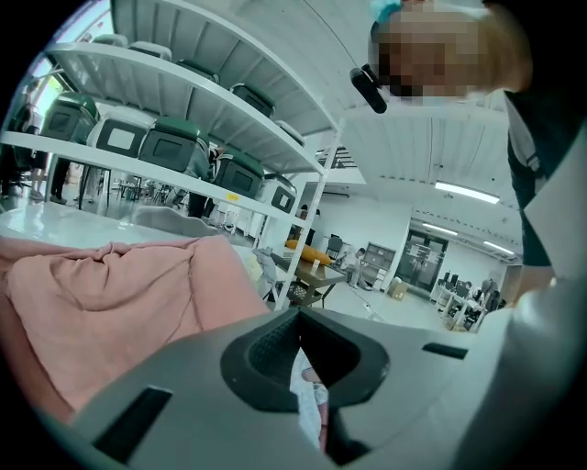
How far away does the point at [396, 232] sit from the point where this was shot? 3.52 meters
Assess if the point at [178, 306] is at a larger distance from the camera than the point at [382, 291]. no
Of the two, the point at [260, 268] and the point at [281, 277], which is closest to the camera? the point at [260, 268]
how far away is the point at [396, 232] from the point at [394, 293] 1.72 meters
